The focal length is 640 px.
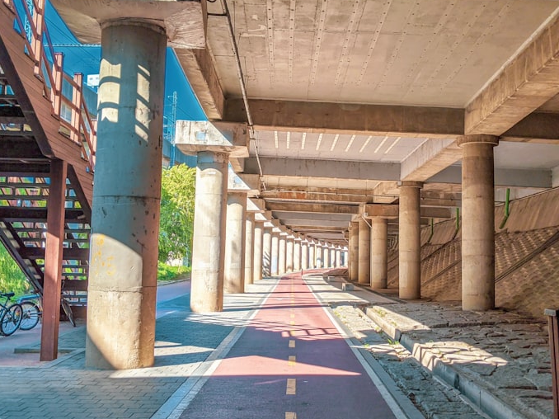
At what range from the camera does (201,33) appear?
1113 cm

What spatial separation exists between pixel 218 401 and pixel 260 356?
404cm

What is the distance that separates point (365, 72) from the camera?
1693cm

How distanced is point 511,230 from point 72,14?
30.2 meters

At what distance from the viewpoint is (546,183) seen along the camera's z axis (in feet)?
104

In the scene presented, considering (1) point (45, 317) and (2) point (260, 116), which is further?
(2) point (260, 116)

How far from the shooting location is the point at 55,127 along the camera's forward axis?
11504 mm

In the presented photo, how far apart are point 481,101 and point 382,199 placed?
22867 mm

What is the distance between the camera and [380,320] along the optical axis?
64.1ft

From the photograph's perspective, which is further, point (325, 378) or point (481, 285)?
point (481, 285)

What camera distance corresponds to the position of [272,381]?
396 inches

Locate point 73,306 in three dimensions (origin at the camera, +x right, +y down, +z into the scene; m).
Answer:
(-5.53, 2.60, 17.48)

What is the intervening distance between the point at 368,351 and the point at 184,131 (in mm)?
11500

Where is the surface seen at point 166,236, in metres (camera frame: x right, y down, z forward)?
(-8.99, 2.12, 51.24)

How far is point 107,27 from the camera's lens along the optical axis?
10914 millimetres

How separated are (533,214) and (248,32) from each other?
78.2ft

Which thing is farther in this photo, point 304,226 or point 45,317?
point 304,226

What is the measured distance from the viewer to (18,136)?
11.6m

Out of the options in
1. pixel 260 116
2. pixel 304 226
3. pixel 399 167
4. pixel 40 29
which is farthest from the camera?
pixel 304 226

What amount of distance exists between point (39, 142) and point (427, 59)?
936 centimetres

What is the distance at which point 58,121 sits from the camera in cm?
1174

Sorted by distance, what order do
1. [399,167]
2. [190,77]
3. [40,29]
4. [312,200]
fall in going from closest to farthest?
[40,29]
[190,77]
[399,167]
[312,200]

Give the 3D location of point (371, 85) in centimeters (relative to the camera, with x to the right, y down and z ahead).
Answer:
(263, -355, 1812)
